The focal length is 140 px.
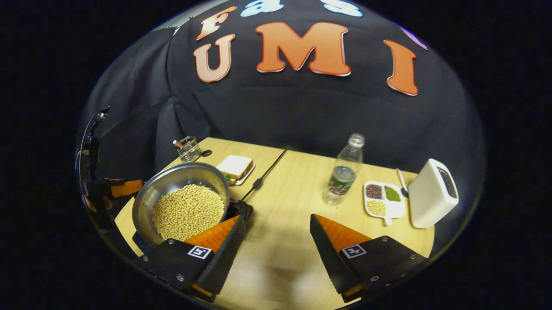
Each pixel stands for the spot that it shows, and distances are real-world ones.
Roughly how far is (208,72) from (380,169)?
889mm

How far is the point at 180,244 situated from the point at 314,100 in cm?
54.0

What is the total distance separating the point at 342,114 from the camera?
0.447 metres

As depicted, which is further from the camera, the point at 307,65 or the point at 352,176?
the point at 307,65

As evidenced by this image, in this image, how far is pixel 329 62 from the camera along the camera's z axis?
32.2 centimetres

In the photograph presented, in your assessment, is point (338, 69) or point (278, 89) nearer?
point (338, 69)

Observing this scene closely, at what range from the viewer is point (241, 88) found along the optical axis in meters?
0.490

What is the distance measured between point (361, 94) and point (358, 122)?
4.82 inches

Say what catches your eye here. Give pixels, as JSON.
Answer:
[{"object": "white appliance", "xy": [431, 193]}, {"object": "plastic bottle", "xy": [343, 172]}, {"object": "wooden table", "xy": [293, 189]}, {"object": "plate", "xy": [248, 176]}, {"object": "pot", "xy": [150, 193]}]

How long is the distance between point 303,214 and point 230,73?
2.084 ft

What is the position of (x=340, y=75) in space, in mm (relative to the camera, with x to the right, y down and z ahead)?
(214, -315, 349)

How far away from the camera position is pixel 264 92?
1.577 ft

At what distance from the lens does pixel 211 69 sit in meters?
0.437

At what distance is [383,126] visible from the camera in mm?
412

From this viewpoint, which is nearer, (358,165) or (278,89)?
(358,165)

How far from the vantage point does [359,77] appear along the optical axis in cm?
32.4

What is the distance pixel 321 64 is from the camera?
0.339 meters

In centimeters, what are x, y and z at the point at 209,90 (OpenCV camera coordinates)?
(-31.4, -36.3, 51.9)
